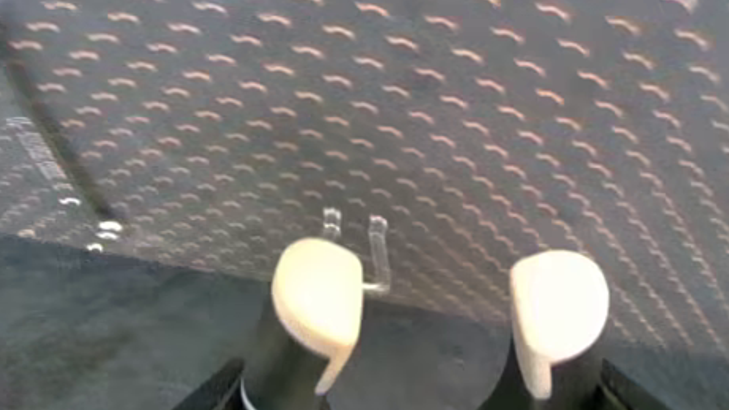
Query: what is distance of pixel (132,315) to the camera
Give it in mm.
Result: 385 mm.
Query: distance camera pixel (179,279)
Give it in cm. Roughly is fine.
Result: 40 cm.
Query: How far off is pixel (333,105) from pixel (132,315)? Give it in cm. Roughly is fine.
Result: 25 cm.
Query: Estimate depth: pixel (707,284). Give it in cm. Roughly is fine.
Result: 30 cm.
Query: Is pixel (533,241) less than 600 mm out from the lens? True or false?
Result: True.
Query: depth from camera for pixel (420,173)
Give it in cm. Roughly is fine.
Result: 26 cm.
